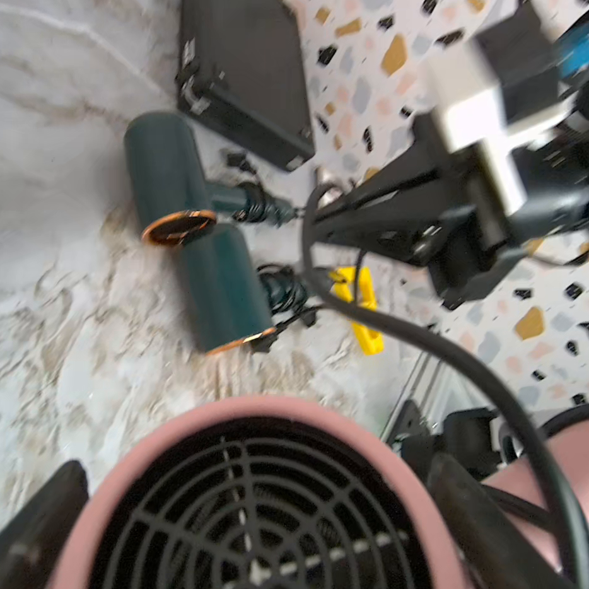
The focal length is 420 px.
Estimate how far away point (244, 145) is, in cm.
57.8
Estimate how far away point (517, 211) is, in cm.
22.8
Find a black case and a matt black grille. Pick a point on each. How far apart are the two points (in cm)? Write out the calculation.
Black case: pixel (242, 89), depth ≈ 52.5 cm
Matt black grille: pixel (259, 515), depth ≈ 7.6 cm
Offset across the image ≈ 22.1 cm
Depth offset = 52.5 - 7.6 = 44.9 cm
Distance = √(offset across the image² + depth offset²) = √(22.1² + 44.9²) = 50.0 cm
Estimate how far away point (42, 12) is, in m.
0.43
